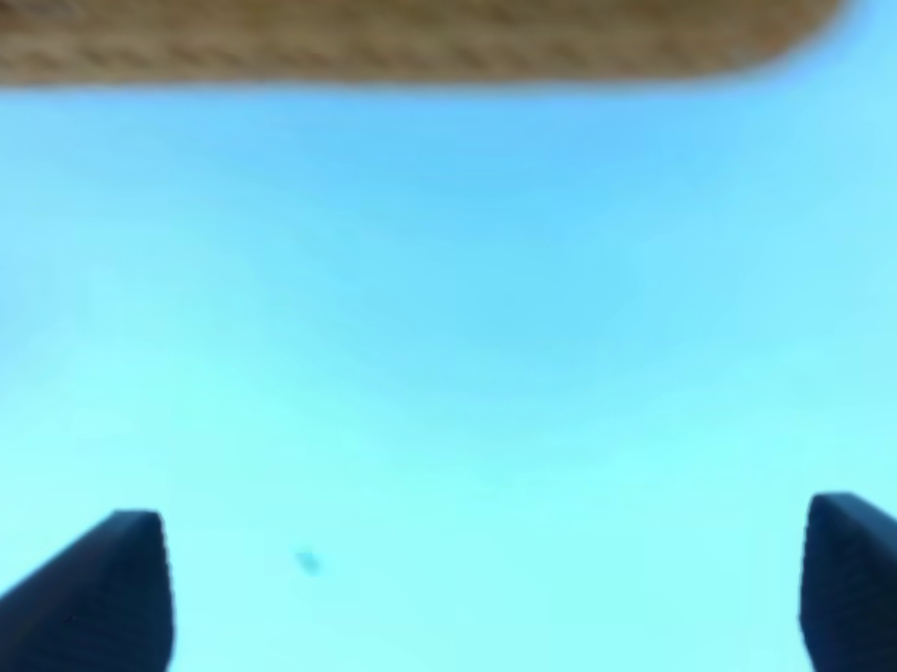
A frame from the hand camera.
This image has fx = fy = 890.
To center the tan basket near (63, 21) on the tool axis, the gripper moves 120 mm to the left and 54 mm up.
The tan basket near (63, 21) has a depth from the camera of 269 mm.
